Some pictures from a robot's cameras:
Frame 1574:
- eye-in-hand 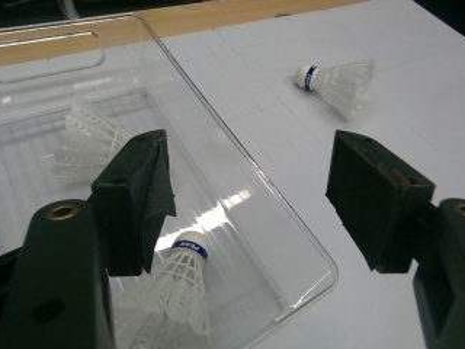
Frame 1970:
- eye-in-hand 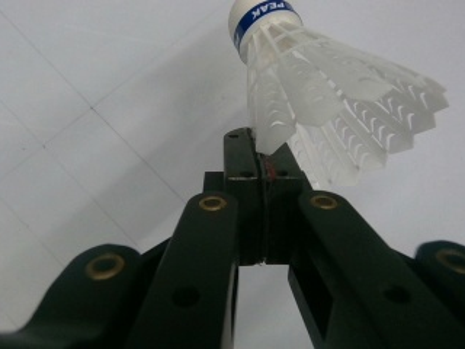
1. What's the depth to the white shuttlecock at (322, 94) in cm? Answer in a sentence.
The camera is separated from the white shuttlecock at (322, 94) by 9.5 cm.
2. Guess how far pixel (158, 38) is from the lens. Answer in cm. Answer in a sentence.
From the lens, pixel (158, 38) is about 17.4 cm away.
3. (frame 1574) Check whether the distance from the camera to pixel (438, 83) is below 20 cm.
no
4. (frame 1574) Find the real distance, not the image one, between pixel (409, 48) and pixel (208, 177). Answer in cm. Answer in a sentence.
distance from pixel (409, 48) to pixel (208, 177) is roughly 39.6 cm
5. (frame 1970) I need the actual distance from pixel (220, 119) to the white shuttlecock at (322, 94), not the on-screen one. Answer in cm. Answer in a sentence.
distance from pixel (220, 119) to the white shuttlecock at (322, 94) is roughly 8.2 cm
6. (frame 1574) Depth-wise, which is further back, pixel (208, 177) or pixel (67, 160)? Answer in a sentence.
Between pixel (67, 160) and pixel (208, 177), the one that lies farther from the camera is pixel (208, 177).
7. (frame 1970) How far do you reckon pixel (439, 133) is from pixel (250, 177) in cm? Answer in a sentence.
The distance separating pixel (439, 133) and pixel (250, 177) is roughly 15.3 cm.
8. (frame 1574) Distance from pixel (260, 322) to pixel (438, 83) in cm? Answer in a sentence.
Pixel (260, 322) lies at a distance from pixel (438, 83) of about 40.3 cm.
